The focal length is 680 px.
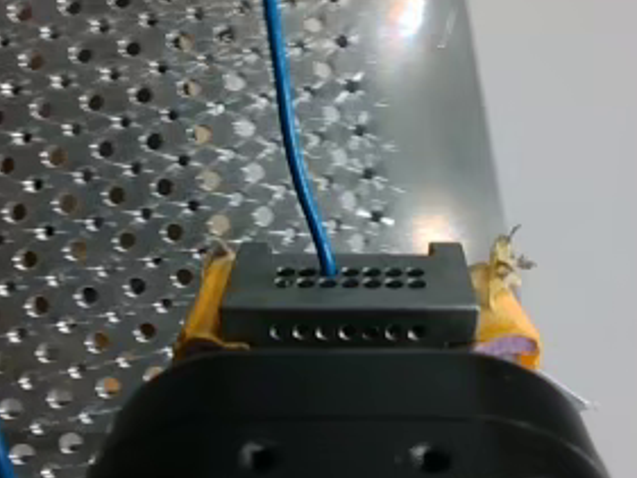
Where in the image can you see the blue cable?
(291, 132)

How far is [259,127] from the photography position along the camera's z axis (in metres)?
0.310

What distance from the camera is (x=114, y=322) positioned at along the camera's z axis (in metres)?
0.311

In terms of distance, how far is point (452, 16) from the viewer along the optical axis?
327 mm

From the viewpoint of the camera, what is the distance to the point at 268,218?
1.028 ft

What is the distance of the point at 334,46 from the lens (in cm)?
31.9

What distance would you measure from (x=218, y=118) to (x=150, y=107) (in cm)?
2.9

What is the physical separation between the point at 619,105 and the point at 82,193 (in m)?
0.272

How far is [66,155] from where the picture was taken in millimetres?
299

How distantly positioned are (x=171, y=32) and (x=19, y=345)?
6.01 inches

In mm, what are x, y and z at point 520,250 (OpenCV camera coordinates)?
(104, 6, 348)

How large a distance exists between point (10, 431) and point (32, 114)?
0.457ft

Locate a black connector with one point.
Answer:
[343,277]

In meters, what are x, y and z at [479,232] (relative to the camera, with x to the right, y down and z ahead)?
(0.079, -0.003, 0.330)

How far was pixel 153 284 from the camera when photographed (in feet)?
1.016

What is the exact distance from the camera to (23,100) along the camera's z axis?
0.979 feet
